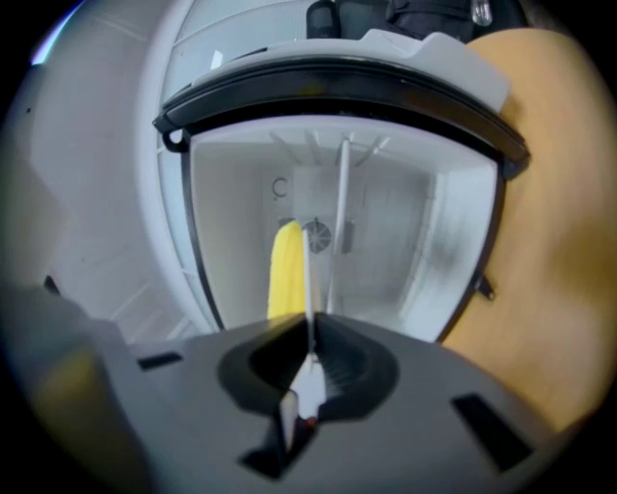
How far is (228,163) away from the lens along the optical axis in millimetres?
191

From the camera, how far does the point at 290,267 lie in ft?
0.44

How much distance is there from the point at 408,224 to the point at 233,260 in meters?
0.40

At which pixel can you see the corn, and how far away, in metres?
(285, 275), 0.135 metres

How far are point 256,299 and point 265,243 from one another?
0.478 feet

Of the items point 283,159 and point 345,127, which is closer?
point 345,127

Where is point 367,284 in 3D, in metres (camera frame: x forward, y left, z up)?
(0.389, -0.162, -0.114)

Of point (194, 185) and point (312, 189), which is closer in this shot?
point (194, 185)

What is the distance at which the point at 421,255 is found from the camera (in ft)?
0.90

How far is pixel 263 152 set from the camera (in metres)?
0.19

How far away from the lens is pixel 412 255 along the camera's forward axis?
0.31m

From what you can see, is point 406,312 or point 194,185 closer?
point 194,185

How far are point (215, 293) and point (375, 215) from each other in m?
0.36

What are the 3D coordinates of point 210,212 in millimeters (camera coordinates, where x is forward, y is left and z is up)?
(182, 145, 45)

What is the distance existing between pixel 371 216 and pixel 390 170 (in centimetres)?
11.3

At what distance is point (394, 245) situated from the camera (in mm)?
342

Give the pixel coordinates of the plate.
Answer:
(306, 279)

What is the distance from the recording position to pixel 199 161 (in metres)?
0.14

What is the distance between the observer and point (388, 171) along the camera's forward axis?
277 mm
